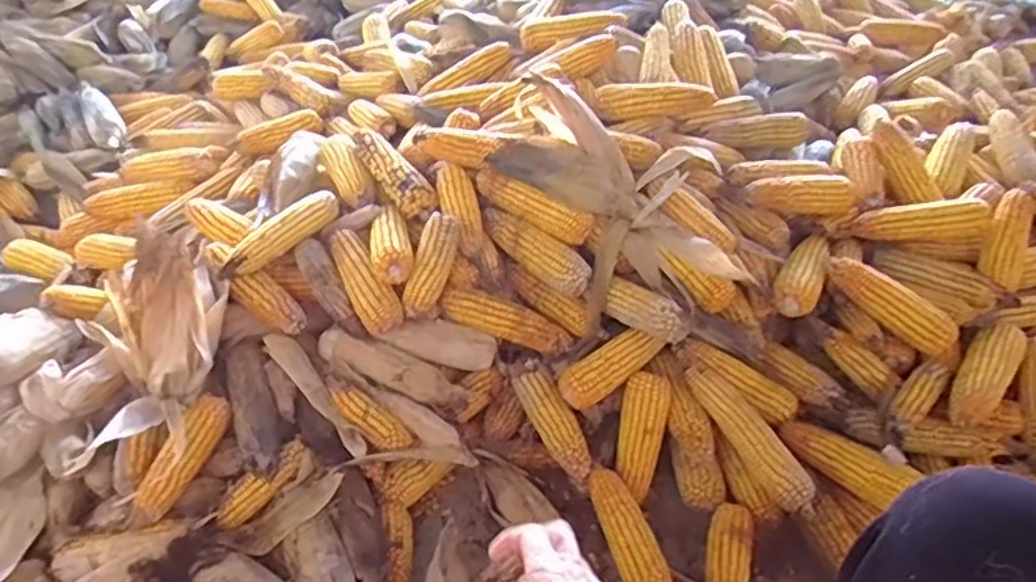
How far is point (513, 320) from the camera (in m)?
0.936
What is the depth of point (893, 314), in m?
0.909
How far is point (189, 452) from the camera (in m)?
0.809
